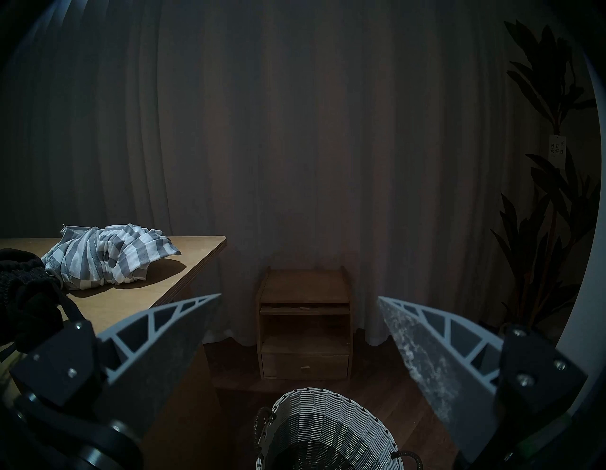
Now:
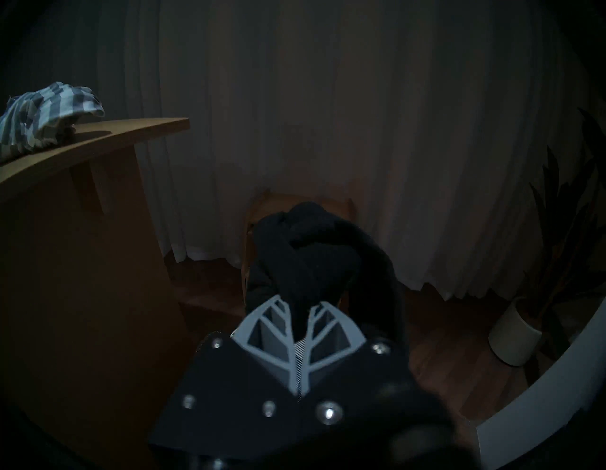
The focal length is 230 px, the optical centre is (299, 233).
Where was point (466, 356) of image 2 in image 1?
hidden
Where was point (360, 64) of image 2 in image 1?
[336, 161]
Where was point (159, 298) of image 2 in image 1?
[204, 386]
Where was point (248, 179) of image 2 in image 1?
[251, 261]
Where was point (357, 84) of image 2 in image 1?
[335, 176]
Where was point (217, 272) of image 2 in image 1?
[228, 352]
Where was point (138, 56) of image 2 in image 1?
[143, 160]
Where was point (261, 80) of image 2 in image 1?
[257, 180]
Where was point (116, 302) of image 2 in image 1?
[182, 395]
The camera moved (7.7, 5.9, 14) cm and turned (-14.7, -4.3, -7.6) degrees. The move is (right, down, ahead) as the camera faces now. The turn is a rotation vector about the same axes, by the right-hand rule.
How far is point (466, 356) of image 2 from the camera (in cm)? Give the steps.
Match in image 1: hidden, so can't triangulate
Estimated depth ≈ 81.8 cm
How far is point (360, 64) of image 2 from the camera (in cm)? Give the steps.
Match in image 1: (336, 161)
Lens distortion: too large to triangulate
Estimated depth ≈ 74.3 cm
